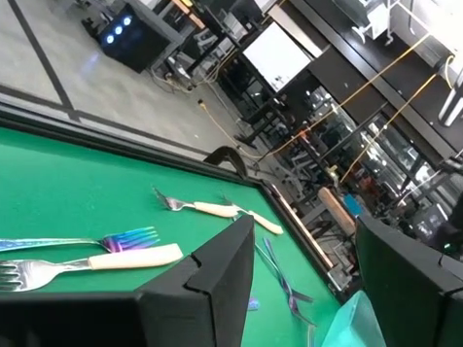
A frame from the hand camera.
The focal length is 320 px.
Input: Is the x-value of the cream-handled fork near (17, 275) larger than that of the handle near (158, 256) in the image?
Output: No.
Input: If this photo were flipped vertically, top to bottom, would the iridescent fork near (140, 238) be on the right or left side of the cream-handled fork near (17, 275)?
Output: Right.
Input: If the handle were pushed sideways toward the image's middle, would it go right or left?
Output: Right.
